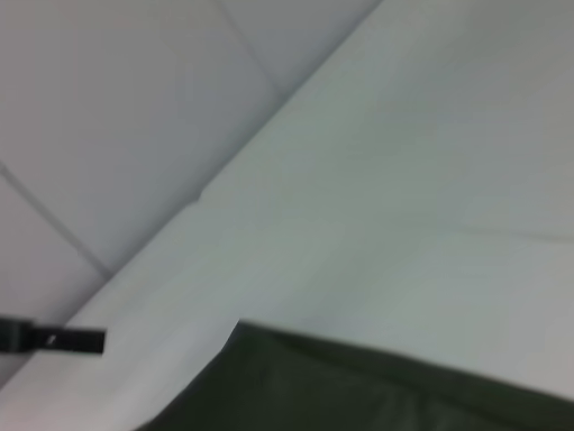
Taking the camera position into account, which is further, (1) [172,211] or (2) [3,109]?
(1) [172,211]

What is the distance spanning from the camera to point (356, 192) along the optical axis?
2.344 ft

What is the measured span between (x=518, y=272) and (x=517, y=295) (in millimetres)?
23

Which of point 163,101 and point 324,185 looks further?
point 163,101

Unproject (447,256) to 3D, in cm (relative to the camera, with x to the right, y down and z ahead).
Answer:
(13.0, 3.3, 54.9)

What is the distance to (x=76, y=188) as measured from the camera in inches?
35.98

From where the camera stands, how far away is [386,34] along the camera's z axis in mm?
1017

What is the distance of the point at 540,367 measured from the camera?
41.8cm

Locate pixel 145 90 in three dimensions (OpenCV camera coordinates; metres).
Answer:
(-0.195, -0.173, 0.950)

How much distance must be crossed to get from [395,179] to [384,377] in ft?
0.839

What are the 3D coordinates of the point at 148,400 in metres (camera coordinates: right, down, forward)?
(-0.131, 0.175, 0.647)

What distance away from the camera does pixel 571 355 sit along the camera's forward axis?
412mm

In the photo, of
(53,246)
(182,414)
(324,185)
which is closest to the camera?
(182,414)

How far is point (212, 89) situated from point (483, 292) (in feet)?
2.031

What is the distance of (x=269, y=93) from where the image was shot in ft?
3.476

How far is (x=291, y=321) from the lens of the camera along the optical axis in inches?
23.80

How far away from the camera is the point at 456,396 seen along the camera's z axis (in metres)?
0.437

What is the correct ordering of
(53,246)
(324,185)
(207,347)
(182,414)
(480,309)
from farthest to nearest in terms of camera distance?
(53,246) > (324,185) > (207,347) > (182,414) > (480,309)

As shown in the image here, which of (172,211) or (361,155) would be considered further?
(172,211)

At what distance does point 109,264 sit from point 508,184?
0.581 meters

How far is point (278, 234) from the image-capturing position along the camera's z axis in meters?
0.745

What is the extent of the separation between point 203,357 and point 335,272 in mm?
150

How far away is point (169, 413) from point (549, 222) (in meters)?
0.351
